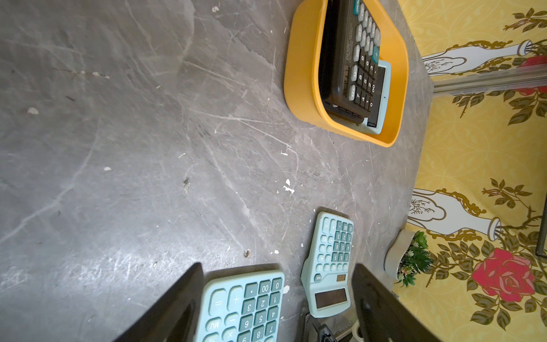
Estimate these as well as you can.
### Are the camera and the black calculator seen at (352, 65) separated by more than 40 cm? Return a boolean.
False

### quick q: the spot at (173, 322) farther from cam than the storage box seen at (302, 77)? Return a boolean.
False

